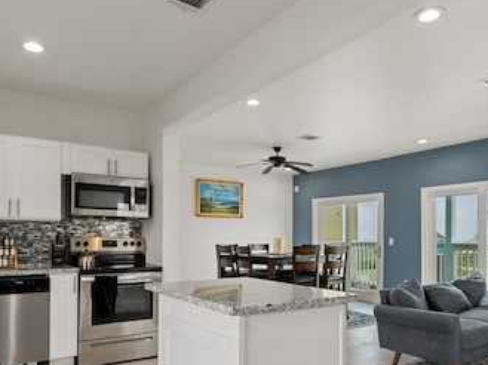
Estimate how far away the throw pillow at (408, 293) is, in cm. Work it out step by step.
Endpoints: (387, 294), (425, 294)
True size ≈ 33.6 cm
Size in the image = 425 − 387 = 38 px
Focal length ≈ 420 px
Depth = focal length × true size / size in the image = 420 × 33.6 / 38 = 371.4 cm
